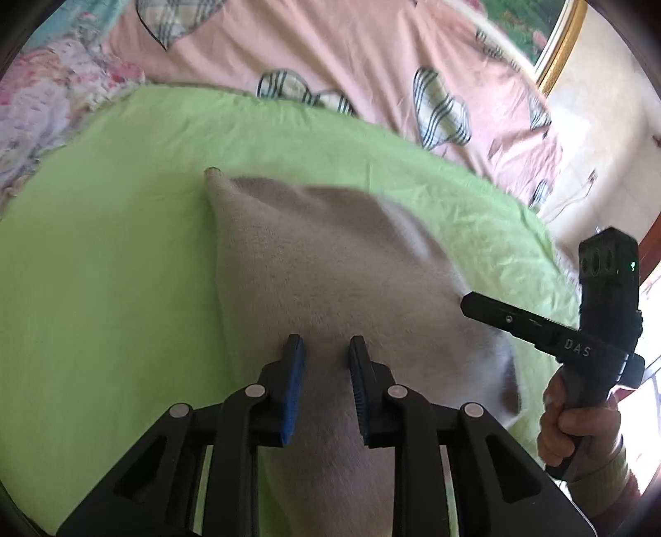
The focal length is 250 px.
The spot at pixel column 310, row 314 is how far from the camera?
154 mm

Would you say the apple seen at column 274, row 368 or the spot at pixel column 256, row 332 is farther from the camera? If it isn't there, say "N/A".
N/A

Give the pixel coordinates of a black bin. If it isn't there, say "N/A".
N/A

Give the pixel coordinates of the beige fleece garment. If it isn't there, say "N/A".
column 330, row 264

